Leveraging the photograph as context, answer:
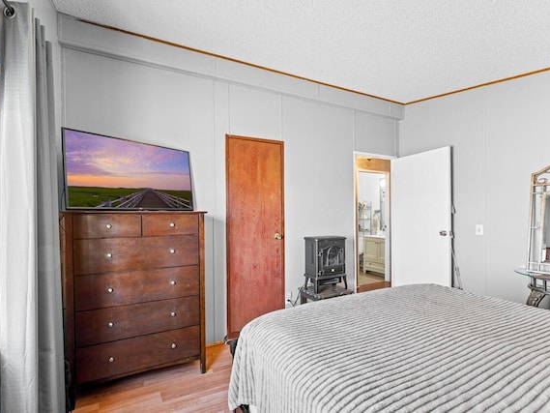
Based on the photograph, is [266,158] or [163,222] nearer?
[163,222]

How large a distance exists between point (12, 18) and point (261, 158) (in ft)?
7.24

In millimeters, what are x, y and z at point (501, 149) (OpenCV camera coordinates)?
(2434, -613, 3422)

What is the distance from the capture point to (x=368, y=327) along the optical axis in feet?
5.04

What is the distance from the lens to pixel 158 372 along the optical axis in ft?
8.29

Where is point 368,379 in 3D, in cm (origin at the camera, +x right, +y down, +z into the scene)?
(31, 57, 106)

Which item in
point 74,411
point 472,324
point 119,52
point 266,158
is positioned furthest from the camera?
point 266,158

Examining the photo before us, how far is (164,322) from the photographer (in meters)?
2.39

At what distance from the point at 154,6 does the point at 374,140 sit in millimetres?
2957

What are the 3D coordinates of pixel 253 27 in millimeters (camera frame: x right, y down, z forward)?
(-164, -1387, 2512)

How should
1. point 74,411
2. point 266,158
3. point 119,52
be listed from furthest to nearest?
point 266,158
point 119,52
point 74,411

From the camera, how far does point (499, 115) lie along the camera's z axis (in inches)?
135

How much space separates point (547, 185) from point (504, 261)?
89cm

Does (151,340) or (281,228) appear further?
(281,228)

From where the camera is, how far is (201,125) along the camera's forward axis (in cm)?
307

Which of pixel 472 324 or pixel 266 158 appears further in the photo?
pixel 266 158

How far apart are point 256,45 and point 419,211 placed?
275cm

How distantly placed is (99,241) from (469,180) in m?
3.78

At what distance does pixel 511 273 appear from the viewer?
10.9ft

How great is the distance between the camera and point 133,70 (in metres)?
2.79

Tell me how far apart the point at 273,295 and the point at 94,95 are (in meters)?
2.48

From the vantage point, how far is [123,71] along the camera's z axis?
2.76 metres

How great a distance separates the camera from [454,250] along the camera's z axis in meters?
3.81
